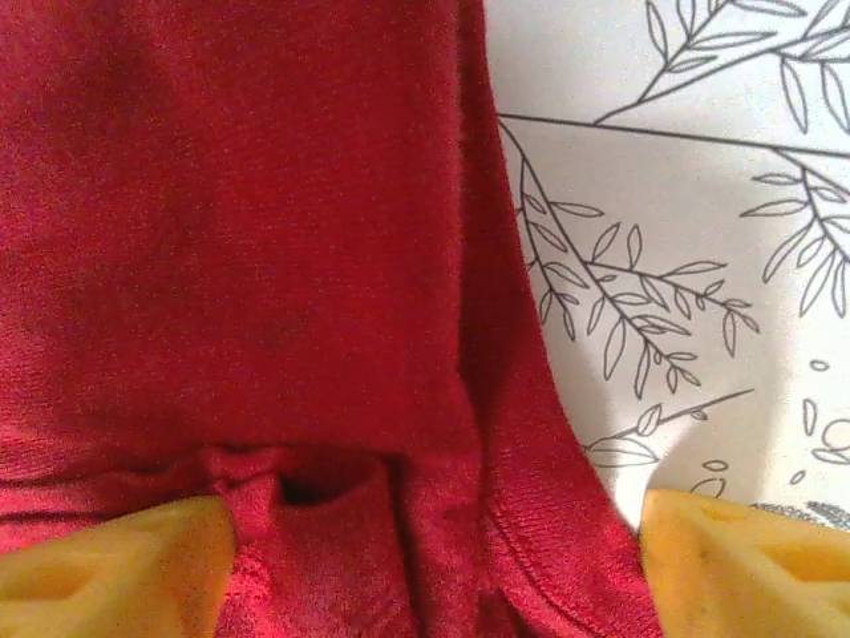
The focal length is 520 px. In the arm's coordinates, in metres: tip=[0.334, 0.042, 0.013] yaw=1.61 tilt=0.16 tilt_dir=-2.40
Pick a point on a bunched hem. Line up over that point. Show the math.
Bunched hem: at (533, 532)
Where the gripper would land: (435, 516)
Offset right in the picture: about 0.017 m
Offset up in the picture: about 0.001 m
Picture right, in the arm's axes = (cos(yaw), sin(yaw)) = (cos(1.61), sin(1.61)) = (-0.039, 0.999)
Picture up, in the arm's axes = (-sin(yaw), cos(yaw)) = (-0.999, -0.039)
Move = offset right * picture right + offset up * picture up = 0.017 * (-0.039, 0.999) + 0.001 * (-0.999, -0.039) = (-0.002, 0.017) m
Target = tip + move = (0.334, 0.042) + (-0.002, 0.017) = (0.332, 0.059) m
Length of the move = sqrt((-0.002)^2 + 0.017^2) = 0.017 m
Lined up before moving (within 0.02 m)? 0.017 < 0.02, so yes
